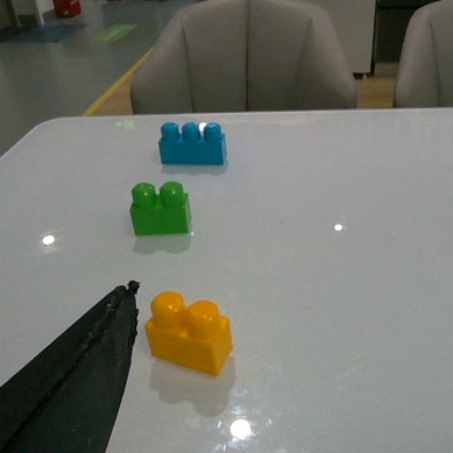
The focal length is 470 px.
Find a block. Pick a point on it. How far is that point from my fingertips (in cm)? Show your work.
Where the fingertips would meet: at (312, 278), depth ≈ 10.2 cm
Block: at (190, 337), depth ≈ 36.8 cm
Forward = object depth − fingertip depth = 36.8 − 10.2 = 26.6 cm
Right of the fingertips ≈ -7.3 cm
Down from the fingertips ≈ 10.3 cm
Total distance = √(forward² + right² + down²) = √(26.6² + (-7.3)² + 10.3²) = 29.4 cm
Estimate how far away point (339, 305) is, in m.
0.443
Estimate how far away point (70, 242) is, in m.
0.543
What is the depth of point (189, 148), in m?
0.686
